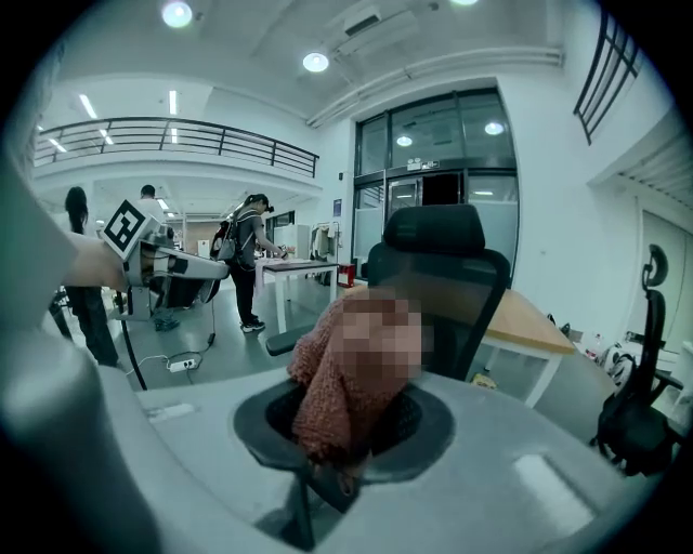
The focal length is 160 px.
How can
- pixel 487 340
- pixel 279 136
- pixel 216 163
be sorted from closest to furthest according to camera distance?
pixel 487 340 → pixel 216 163 → pixel 279 136

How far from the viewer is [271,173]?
3127 millimetres

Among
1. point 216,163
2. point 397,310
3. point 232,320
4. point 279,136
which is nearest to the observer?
point 397,310

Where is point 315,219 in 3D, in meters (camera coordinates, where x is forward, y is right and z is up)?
(4.429, -0.917, 1.739)

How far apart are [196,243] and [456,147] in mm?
7690

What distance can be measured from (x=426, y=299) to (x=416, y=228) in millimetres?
254

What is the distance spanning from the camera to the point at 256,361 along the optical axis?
120.7 cm

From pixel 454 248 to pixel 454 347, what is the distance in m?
0.32

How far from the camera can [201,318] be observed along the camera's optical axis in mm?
1770

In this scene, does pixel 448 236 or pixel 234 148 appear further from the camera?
pixel 234 148

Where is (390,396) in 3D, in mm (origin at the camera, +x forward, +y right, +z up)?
(71, 21, -59)

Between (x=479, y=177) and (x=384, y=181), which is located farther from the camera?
(x=384, y=181)

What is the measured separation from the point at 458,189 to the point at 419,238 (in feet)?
9.66

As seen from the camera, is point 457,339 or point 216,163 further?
point 216,163

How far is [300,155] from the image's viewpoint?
12.056 ft

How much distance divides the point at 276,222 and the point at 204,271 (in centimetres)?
677.3

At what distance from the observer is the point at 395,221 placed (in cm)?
59.0

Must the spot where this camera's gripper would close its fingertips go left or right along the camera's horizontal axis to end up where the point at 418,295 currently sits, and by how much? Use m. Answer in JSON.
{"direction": "right", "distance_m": 0.257}

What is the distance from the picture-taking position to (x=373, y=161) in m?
3.40

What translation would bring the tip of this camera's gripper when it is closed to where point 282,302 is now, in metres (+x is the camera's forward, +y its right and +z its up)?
(1.349, -0.606, -0.151)

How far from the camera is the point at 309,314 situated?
7.330 feet

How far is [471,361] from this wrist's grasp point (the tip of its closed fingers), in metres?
0.53

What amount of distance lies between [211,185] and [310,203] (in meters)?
2.64

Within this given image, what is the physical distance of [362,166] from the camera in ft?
11.89

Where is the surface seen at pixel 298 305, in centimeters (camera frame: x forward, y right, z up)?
(250.3, -78.2, -39.7)

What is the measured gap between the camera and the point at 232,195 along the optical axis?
11.913ft

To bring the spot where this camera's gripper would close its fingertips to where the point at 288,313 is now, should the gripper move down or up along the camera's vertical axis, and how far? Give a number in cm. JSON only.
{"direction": "down", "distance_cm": 40.8}
